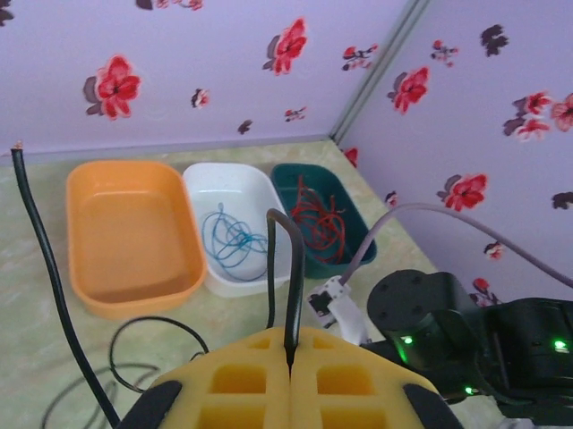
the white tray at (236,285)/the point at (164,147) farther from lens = The point at (164,147).
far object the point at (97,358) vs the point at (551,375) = The point at (97,358).
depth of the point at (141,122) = 25.7 in.
